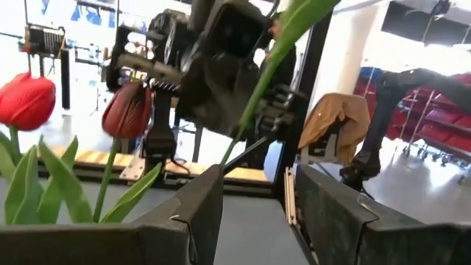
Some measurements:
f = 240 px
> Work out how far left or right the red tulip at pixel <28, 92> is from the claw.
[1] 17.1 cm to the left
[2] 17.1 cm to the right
1
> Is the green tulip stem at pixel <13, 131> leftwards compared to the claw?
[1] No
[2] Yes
2
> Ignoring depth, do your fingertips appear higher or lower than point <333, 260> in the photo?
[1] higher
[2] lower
1
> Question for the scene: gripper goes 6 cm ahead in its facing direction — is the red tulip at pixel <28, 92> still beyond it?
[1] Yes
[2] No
1
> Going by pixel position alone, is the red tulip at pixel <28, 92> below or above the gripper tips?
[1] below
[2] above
2
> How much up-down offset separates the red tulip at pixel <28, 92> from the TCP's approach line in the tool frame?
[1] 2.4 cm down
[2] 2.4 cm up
2
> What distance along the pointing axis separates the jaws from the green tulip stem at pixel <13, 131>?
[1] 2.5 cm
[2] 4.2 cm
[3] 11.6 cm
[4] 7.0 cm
4
